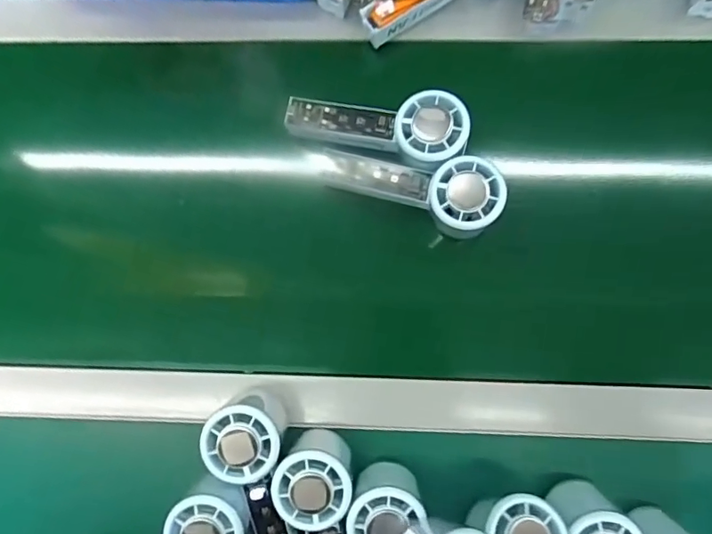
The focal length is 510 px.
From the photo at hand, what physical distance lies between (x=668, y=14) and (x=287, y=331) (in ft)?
2.94

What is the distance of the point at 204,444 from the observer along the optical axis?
1.220 ft

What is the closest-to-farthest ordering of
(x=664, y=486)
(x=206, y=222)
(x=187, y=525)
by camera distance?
(x=187, y=525) < (x=664, y=486) < (x=206, y=222)

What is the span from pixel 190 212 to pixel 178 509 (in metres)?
0.82

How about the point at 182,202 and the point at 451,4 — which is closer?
the point at 451,4

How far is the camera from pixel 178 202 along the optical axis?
1106 millimetres

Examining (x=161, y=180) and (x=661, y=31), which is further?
(x=161, y=180)

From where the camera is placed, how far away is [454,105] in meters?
0.40

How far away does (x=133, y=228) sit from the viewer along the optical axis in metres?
1.15

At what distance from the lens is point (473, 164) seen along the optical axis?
1.287 feet

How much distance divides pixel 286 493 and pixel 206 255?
0.82 metres

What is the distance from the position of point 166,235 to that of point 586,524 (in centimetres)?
101.0

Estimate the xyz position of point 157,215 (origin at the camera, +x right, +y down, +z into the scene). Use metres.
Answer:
(-0.441, -0.114, 1.127)

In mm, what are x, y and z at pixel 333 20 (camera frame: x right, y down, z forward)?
(-21, -226, 465)

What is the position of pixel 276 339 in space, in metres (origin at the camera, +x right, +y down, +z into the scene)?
(-0.182, 0.166, 1.156)

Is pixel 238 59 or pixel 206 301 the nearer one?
pixel 238 59

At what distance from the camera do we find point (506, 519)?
0.34 metres

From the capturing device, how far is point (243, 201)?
1063mm

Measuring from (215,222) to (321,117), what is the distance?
0.72 metres

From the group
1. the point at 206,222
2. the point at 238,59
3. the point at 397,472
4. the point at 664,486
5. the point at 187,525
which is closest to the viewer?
the point at 187,525

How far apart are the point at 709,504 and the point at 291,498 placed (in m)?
0.35

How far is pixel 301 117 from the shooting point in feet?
1.41

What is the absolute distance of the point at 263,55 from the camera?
55.9 cm
